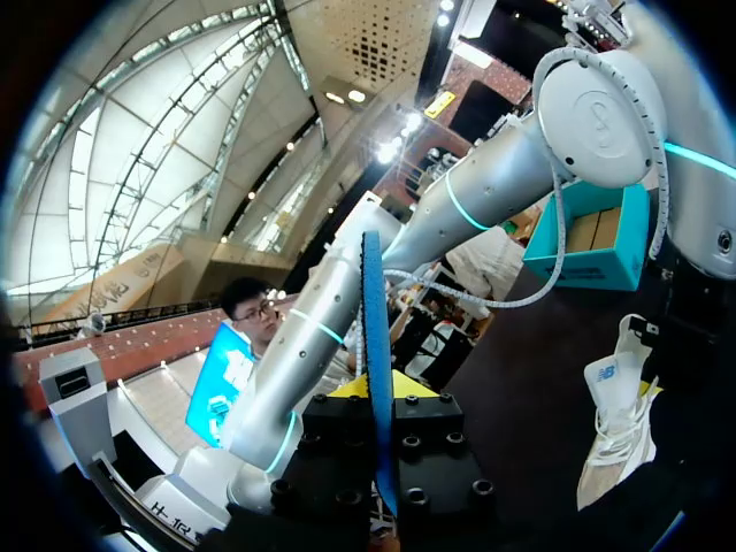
**Distance of the spot at (337, 76) from the lens? No need to be exact.**
4.5 meters.

**Distance of the spot at (268, 124) from the lens? No need to be exact.**
4.0 meters.

**Distance of the spot at (278, 129) from the lens? No need to be exact.**
4.4 meters.

**Distance of the spot at (408, 97) from the lens? No need to be exact.**
5.0 meters.

**Distance of the spot at (423, 314) from the lens? No need to be exact.**
1.5 meters.

